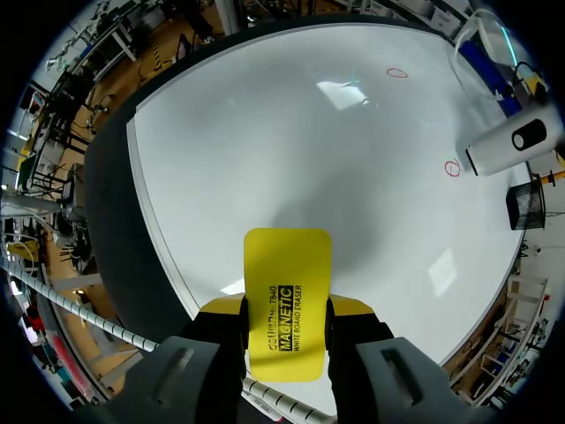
Okay, the surface at 273,330 versus the surface at 218,101: which one's closer to the camera?
=> surface at 273,330
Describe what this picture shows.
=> A wide-angle view from a gripper shows its dark jaws holding a yellow block-shaped item over a large glossy white surface, with a cluttered room around it.
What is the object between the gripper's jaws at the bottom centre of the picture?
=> It is a magnetic whiteboard eraser.
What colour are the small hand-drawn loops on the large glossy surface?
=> Red
Determine the distance from the surface at 218,101 to the surface at 273,330. (Unit: mm) Leave out the unit.
=> 224
The yellow eraser @ 287,266 — depth? (Unit: mm) Leave out the unit.
=> 91
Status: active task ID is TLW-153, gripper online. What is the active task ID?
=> The active task ID is TLW-153.
